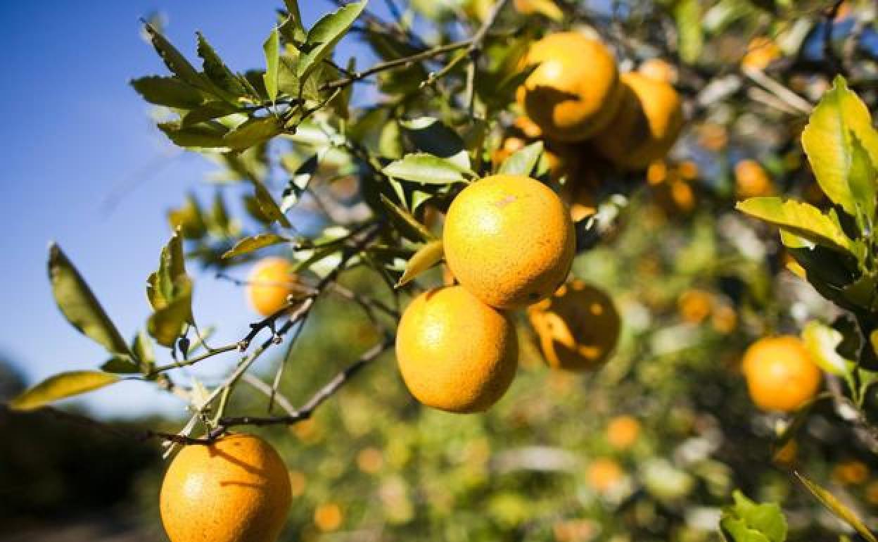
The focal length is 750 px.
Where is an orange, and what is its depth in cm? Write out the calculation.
Position in the image: (509, 240)
Edge pixels: (467, 187), (551, 293)
Span in pixels = √((551 - 467)² + (293 - 187)²) = 135 px
Real span ≈ 7.6 cm
Depth = focal length × real span / span in pixels = 750 × 7.6 / 135 = 42.2 cm
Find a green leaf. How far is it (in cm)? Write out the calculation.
Position in the image: (799, 220)
Edge pixels: (739, 201), (853, 243)
Span in pixels = √((853 - 739)² + (243 - 201)²) = 121 px
Real span ≈ 6.6 cm
Depth = focal length × real span / span in pixels = 750 × 6.6 / 121 = 40.9 cm
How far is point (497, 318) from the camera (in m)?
0.471
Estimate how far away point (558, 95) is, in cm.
53.3
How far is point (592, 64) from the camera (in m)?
0.539
